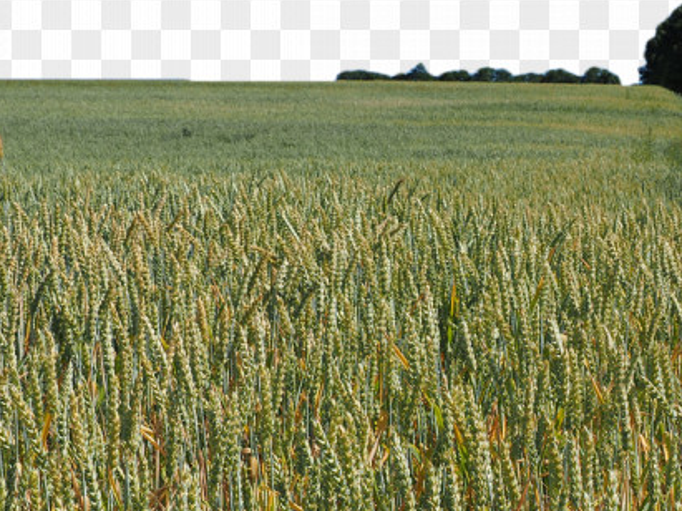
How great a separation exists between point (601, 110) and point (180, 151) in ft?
59.8

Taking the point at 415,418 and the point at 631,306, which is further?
the point at 631,306

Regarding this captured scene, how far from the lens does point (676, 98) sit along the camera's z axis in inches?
1691

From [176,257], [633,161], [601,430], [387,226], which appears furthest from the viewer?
[633,161]

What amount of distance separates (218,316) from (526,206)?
3084mm

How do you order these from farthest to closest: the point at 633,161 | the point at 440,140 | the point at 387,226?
the point at 440,140, the point at 633,161, the point at 387,226

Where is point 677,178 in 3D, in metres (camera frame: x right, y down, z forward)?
(2.59, -0.60, 8.78)

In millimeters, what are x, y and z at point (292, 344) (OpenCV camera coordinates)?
(-119, 222, 2865)

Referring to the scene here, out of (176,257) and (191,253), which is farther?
(191,253)

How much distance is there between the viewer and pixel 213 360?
2.57 metres

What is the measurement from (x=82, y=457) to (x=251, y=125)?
22.2 meters

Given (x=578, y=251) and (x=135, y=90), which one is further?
(x=135, y=90)

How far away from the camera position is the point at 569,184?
817 cm

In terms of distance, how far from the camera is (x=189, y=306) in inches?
119

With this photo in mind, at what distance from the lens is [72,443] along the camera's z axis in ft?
5.94

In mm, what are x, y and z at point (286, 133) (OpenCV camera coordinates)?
(-974, -2183, 21044)

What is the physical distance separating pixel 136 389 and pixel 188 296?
1.13 metres

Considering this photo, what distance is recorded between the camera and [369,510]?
1657 mm

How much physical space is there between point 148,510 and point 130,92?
130ft

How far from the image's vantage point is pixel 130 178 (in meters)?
8.76

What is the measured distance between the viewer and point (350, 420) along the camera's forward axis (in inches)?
71.7

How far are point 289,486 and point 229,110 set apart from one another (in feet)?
90.8

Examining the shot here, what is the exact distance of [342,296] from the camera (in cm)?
289
